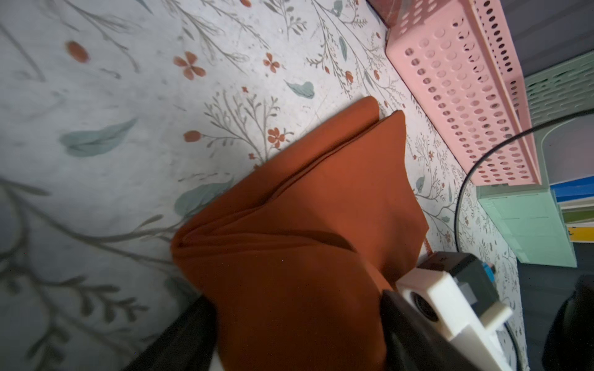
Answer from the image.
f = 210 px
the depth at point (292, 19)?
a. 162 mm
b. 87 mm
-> a. 162 mm
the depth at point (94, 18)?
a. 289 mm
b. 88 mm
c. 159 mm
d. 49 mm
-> b. 88 mm
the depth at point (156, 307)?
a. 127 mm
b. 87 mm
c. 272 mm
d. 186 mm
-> b. 87 mm
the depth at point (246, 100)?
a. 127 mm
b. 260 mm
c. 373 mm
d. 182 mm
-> a. 127 mm
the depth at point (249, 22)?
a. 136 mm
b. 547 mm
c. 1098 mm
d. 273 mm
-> a. 136 mm
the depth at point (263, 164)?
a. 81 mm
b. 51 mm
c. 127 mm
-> c. 127 mm
